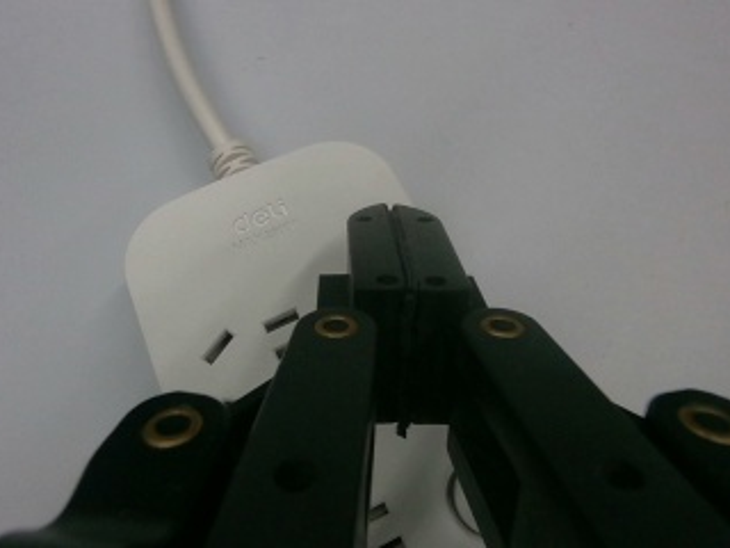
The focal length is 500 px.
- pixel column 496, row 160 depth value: 162 mm
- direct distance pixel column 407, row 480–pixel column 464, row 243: 79 mm
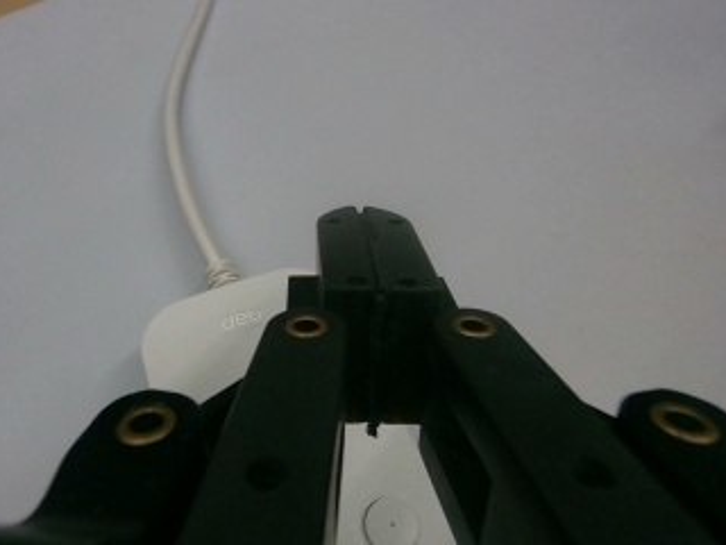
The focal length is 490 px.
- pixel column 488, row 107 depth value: 296 mm
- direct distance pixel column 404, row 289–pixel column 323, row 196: 164 mm
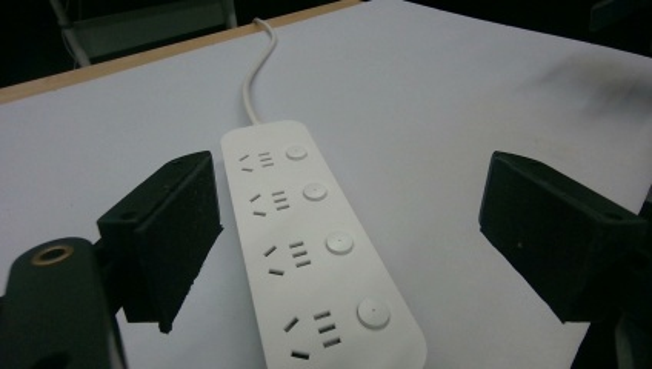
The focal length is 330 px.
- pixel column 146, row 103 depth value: 359 mm
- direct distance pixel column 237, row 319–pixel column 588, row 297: 160 mm
